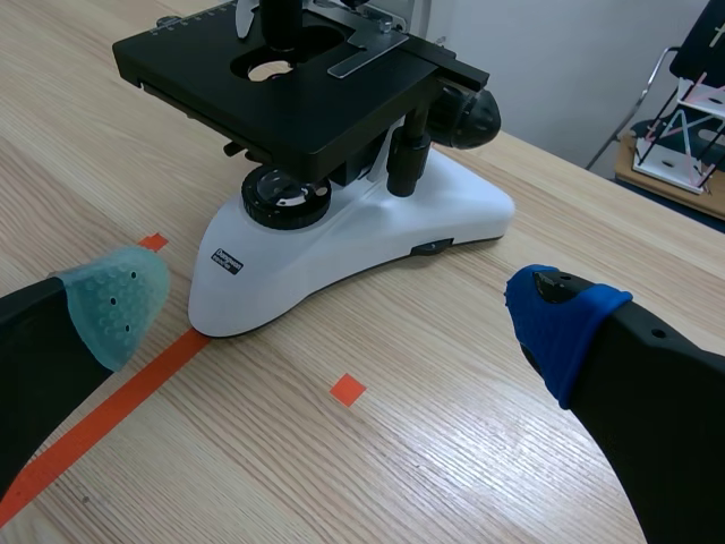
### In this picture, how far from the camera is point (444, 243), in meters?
0.40 meters

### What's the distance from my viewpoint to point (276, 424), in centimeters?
30 centimeters

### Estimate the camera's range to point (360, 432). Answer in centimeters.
31 centimeters

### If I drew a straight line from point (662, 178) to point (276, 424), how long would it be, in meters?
1.07 meters

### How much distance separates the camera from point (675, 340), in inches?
3 inches

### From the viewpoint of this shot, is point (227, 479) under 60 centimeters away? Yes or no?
yes

